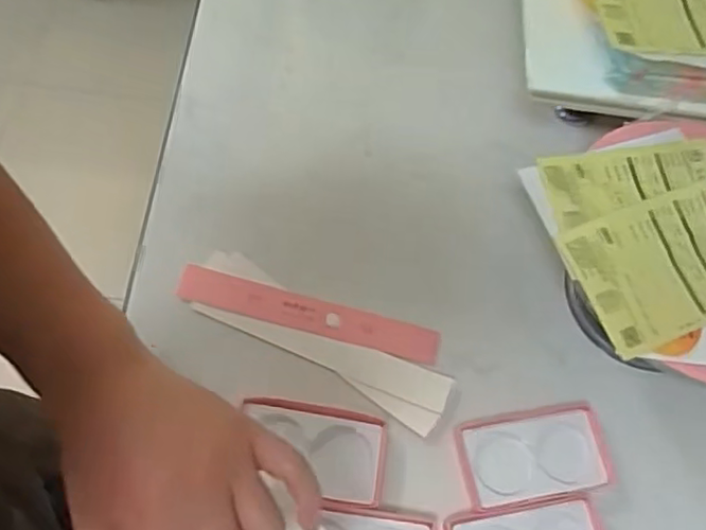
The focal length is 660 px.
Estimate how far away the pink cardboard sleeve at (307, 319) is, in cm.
70.2
